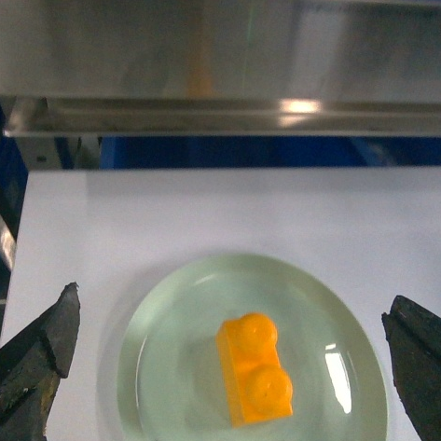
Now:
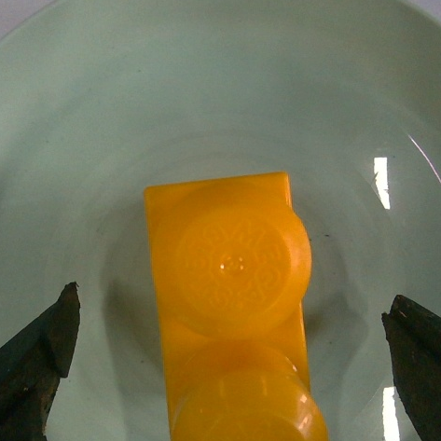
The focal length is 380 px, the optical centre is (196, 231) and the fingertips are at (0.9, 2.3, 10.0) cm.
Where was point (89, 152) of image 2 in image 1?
[190, 315]
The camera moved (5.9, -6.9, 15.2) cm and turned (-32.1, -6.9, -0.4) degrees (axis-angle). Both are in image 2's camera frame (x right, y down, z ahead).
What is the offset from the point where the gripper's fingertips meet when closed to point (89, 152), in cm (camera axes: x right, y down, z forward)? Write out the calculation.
Same point in image 1: (190, 315)
Lens distortion: small
With the camera's turn undone = (190, 315) rotated by (32.1, 6.9, 0.4) degrees = (238, 95)
Disparity in x = 238 - 89 = 149 px
Pixels from centre = 238 - 196 = 42 px
Depth = (focal length * move right - pixels from centre * move ahead) / disparity = (380 * 5.9 - 42 * 15.2) / 149 = (2242 - 638.4) / 149 = 1603.6 / 149 = 10.8 cm
Right of the camera = (x - centre x) * depth / focal length = (89 - 196) * 10.8 / 380 = -3.0 cm
Down from the camera = (y - centre y) * depth / focal length = (152 - 231) * 10.8 / 380 = -2.2 cm
Offset = (right, down, depth) - fingertips = (-3.0, -2.2, 10.8) - (0.9, 2.3, 10.0) = (-3.9, -4.5, 0.8) cm
If I closed now, would that point be between the fingertips? no
